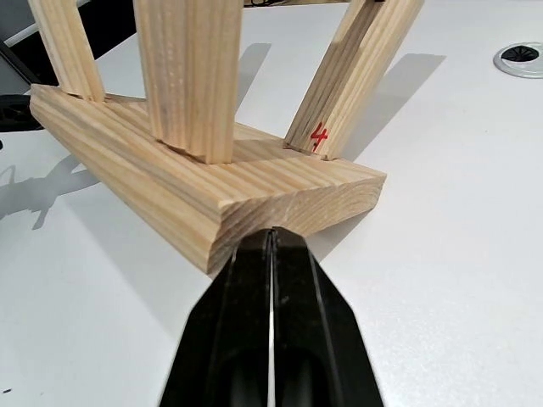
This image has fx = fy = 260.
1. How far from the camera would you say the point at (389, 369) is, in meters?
Close to 0.124 m.
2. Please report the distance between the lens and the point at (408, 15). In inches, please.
The point at (408, 15) sits about 6.2 in away.
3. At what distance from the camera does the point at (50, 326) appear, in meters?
It's about 0.196 m away.
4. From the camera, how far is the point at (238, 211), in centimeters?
Roughly 8.9 cm from the viewpoint.
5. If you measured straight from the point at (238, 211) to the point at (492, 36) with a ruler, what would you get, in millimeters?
Estimated: 327 mm.
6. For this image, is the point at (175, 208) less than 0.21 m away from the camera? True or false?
True
